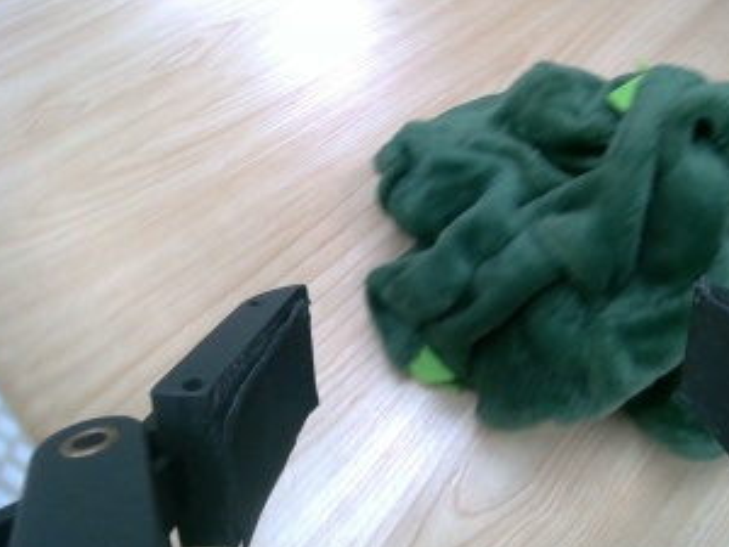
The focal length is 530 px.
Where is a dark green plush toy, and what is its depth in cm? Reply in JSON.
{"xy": [572, 193], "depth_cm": 17.9}
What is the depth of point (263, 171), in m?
0.26
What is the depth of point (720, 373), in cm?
8.8
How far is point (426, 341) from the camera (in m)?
0.20
